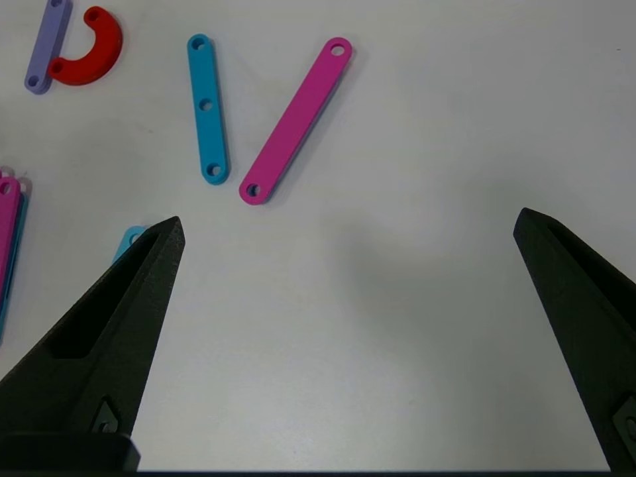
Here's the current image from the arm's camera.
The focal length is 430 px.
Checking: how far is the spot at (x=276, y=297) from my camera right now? Looks like 27.6 centimeters.
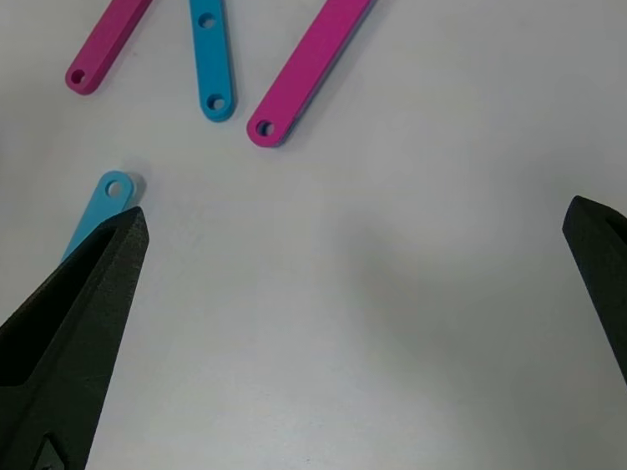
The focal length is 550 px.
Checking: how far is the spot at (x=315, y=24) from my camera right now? Looks like 28.6 centimeters.
